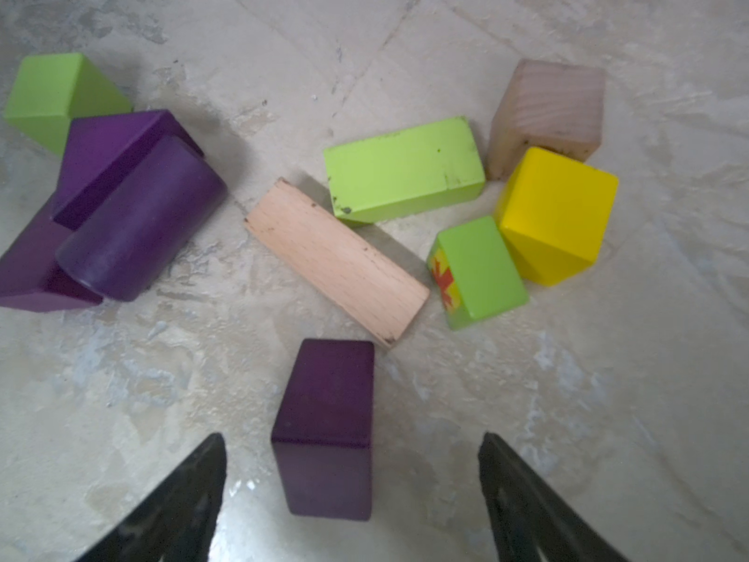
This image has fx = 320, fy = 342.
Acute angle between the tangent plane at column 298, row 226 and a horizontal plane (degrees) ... 5
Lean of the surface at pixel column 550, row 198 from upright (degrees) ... 87
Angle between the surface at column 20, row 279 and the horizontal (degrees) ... 17
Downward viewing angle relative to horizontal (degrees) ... 76
